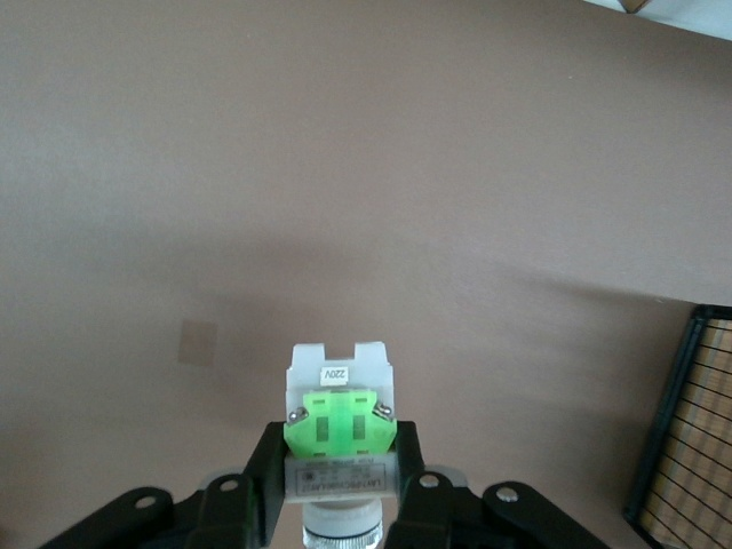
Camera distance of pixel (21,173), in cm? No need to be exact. 28 cm
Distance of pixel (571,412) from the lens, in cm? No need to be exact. 30 cm
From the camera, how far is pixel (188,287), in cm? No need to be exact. 29 cm
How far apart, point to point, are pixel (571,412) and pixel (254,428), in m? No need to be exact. 0.21 m
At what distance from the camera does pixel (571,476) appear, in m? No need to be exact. 0.30 m
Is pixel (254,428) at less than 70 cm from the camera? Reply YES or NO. YES
